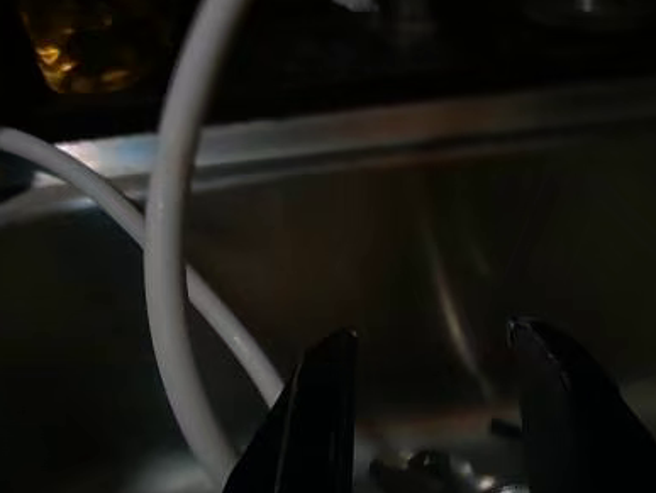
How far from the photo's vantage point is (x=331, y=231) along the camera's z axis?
30.5 cm

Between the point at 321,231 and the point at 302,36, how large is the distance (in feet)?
0.340

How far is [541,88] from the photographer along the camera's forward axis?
0.984 ft

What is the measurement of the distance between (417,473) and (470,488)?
0.096 ft

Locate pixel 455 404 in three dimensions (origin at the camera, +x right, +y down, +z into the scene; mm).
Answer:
(71, 87, 377)

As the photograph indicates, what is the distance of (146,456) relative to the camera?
0.362 meters

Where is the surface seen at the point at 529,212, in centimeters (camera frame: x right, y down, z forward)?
(9.3, -1.6, 30.8)

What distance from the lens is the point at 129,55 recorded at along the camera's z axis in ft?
1.073

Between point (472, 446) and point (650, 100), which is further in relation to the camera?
point (472, 446)

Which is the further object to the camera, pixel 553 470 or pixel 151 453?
pixel 151 453

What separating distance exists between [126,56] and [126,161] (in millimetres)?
57

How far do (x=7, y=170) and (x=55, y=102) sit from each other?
0.047m

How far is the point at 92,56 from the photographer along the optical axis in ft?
1.047

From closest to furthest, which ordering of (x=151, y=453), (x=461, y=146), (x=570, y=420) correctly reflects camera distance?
(x=570, y=420), (x=461, y=146), (x=151, y=453)

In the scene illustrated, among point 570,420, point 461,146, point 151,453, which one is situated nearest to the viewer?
point 570,420

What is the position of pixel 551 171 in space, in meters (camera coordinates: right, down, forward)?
(0.100, -0.034, 0.297)

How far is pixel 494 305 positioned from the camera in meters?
0.336

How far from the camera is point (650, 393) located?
0.373 metres

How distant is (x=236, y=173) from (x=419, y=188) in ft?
0.259

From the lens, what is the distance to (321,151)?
29.5 cm

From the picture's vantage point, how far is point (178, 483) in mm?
366

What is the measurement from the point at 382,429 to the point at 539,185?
0.532 feet

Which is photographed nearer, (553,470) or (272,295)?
(553,470)
